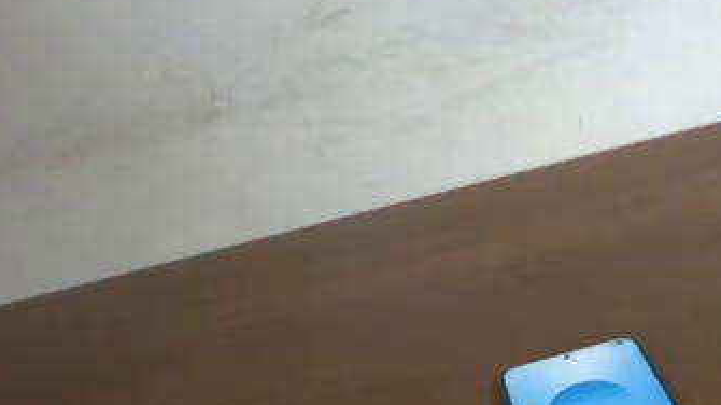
camera range gap pixel column 37, row 46 over pixel column 373, row 315 (cm) = 11.5
camera range gap pixel column 89, row 324 over pixel column 702, row 190 (cm) = 9.9
pixel column 586, row 102 z distance from camera (cm) = 59.1
pixel column 74, row 1 depth estimate (cm) = 57.5
distance camera to pixel column 276, row 266 (cm) = 58.8
range pixel column 74, row 1 to pixel column 702, row 190 (cm) = 49.9
pixel column 37, row 46 distance from pixel column 373, row 315 (cm) = 35.3
